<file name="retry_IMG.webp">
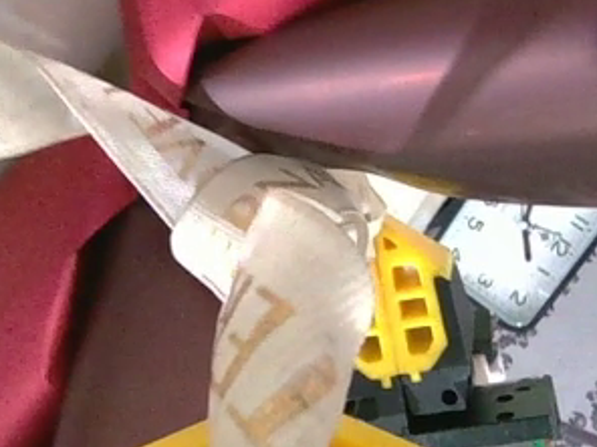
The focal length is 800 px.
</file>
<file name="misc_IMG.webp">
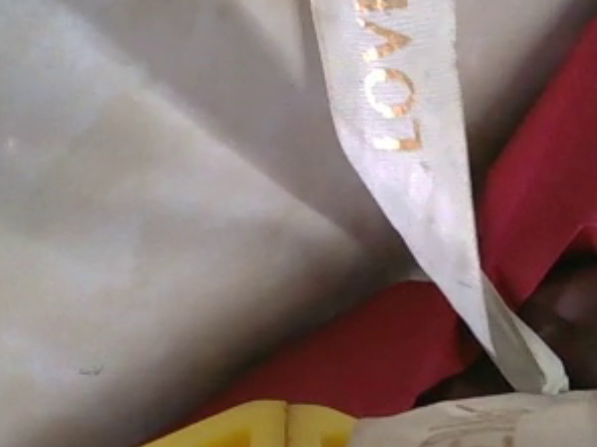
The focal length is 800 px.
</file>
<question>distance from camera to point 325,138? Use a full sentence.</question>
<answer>The camera's distance to point 325,138 comes out to 17.3 cm.</answer>
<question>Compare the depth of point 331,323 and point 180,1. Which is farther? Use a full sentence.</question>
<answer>Between point 331,323 and point 180,1, the greater distance from the camera belongs to point 331,323.</answer>
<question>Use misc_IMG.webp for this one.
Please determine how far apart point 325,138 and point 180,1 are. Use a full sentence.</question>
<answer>The straight-line distance between point 325,138 and point 180,1 is 5.6 cm.</answer>
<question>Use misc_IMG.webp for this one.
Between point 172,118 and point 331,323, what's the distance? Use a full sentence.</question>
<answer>The actual distance between point 172,118 and point 331,323 is close to 10.3 cm.</answer>
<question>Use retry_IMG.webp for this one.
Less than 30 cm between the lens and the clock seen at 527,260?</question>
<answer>No</answer>
